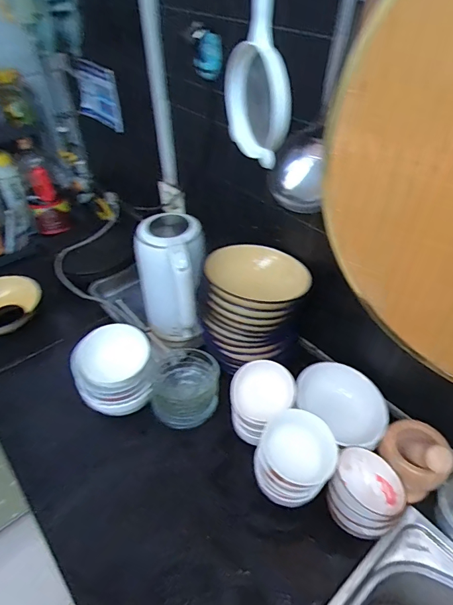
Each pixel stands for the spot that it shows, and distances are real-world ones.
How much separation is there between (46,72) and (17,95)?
3.83 inches

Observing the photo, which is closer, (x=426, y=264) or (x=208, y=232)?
(x=426, y=264)

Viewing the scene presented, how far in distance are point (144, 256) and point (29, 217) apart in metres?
0.52

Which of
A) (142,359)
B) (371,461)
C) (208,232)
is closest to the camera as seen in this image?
(371,461)

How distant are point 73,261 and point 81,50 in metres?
0.52

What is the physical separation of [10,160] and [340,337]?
97.1 cm

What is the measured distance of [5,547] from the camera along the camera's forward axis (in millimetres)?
1232

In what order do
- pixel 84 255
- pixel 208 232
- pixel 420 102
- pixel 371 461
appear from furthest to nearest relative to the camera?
pixel 84 255 > pixel 208 232 > pixel 371 461 > pixel 420 102

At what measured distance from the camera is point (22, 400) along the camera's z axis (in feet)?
3.25

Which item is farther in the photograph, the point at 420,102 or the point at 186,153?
the point at 186,153

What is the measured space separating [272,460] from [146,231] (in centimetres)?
50.3

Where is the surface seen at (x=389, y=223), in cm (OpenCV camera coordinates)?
(15.9, -7.6, 38.7)

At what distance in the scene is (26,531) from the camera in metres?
1.26

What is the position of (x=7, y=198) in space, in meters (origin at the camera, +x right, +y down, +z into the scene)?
(-0.654, -0.312, 1.189)

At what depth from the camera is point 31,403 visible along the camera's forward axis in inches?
40.06

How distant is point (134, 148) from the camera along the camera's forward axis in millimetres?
1167

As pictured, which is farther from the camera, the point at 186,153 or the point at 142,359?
the point at 186,153

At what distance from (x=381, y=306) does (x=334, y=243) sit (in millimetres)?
91

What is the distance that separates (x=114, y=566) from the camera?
28.36 inches

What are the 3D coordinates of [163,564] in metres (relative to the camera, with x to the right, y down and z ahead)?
(-0.110, 0.456, 0.695)

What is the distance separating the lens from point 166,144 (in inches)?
36.80

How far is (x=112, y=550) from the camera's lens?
73.7 cm

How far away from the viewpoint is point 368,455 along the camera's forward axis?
0.64 metres
